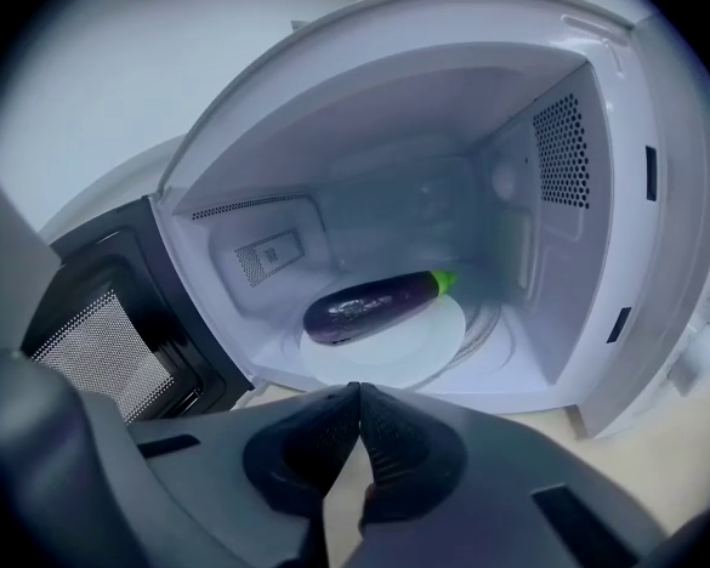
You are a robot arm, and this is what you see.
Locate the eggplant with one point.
<373, 306>
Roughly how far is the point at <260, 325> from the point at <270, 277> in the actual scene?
70mm
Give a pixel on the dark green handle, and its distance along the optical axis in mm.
Not visible
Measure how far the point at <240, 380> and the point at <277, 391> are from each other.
48mm
